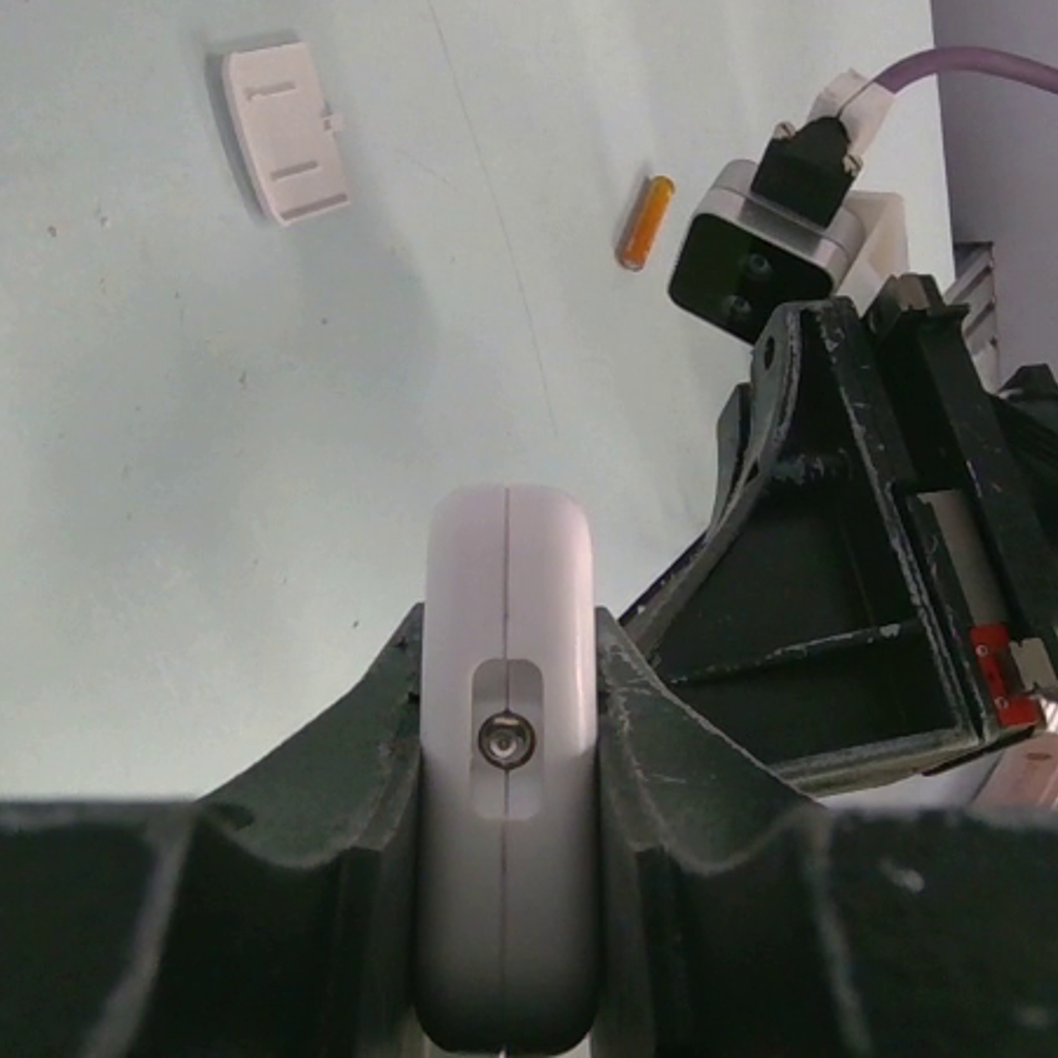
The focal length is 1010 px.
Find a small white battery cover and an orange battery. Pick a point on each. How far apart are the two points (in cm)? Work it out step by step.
Small white battery cover: at (285, 132), depth ≈ 30.2 cm
Orange battery: at (648, 221), depth ≈ 43.1 cm
Difference in the image plane ≈ 12.5 cm
Depth difference = 43.1 − 30.2 = 12.9 cm
Straight-line distance = √(difference in the image plane² + depth difference²) = √(12.5² + 12.9²) = 18.0 cm
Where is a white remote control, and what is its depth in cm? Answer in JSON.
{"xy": [507, 754], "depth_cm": 9.1}
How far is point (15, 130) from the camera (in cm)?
24.7
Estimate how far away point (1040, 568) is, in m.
0.196
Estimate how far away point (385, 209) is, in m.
0.336
